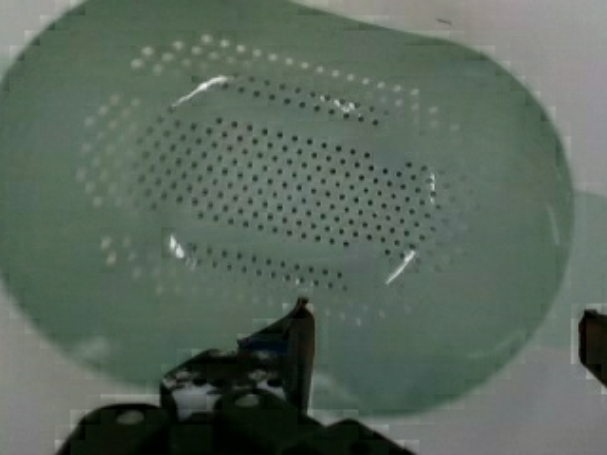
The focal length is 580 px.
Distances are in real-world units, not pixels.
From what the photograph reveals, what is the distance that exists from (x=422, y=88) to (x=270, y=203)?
0.091 meters

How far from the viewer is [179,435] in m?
0.099

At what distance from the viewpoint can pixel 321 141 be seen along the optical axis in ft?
0.921

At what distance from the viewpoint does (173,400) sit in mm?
105

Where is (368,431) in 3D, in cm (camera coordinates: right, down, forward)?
(0.9, 2.9, 8.5)

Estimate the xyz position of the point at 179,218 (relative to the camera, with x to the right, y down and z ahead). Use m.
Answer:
(-0.059, -0.004, 0.279)

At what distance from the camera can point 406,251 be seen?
289 mm

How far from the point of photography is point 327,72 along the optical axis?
0.273 m

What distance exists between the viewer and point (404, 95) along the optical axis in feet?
0.906

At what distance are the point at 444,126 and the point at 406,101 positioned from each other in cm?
2.2

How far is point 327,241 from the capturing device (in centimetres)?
28.6

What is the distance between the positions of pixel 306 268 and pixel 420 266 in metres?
0.057

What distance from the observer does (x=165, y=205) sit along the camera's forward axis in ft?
0.912

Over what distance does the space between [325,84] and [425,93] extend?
0.048m

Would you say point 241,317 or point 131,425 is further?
point 241,317

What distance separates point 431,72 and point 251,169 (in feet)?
0.318

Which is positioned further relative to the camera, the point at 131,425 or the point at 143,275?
the point at 143,275

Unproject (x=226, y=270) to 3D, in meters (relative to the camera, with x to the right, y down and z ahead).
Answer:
(-0.037, 0.021, 0.285)

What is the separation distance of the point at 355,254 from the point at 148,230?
100mm

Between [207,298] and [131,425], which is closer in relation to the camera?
[131,425]

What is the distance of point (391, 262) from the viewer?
0.290m
